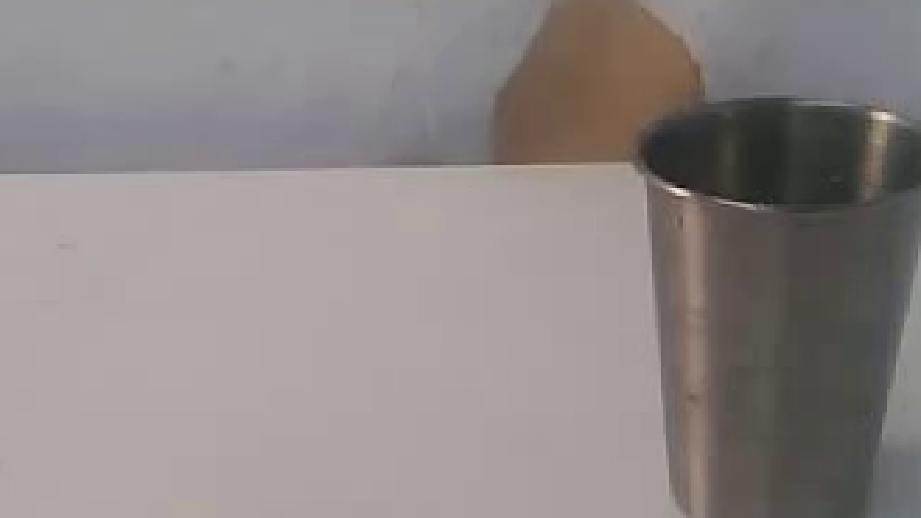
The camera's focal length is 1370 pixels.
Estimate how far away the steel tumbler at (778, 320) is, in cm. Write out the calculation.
Real size ≈ 7.2 cm
Edge pixels: (652, 288), (896, 350)
Size in pixels = √((896 − 652)² + (350 − 288)²) = 252 px
Distance = focal length × real size / size in pixels = 1370 × 7.2 / 252 = 39.1 cm
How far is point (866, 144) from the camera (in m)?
0.427
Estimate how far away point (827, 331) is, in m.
0.391
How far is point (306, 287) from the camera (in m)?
0.616
